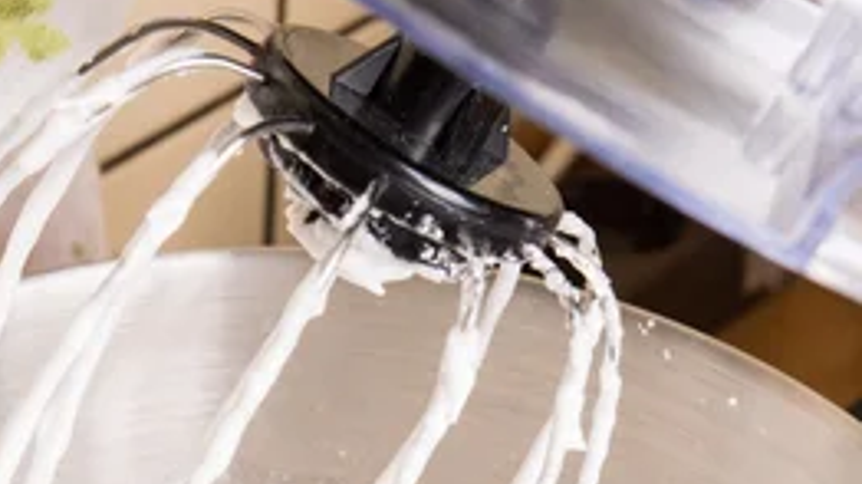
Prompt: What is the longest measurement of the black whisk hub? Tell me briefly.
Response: 5.3 centimetres.

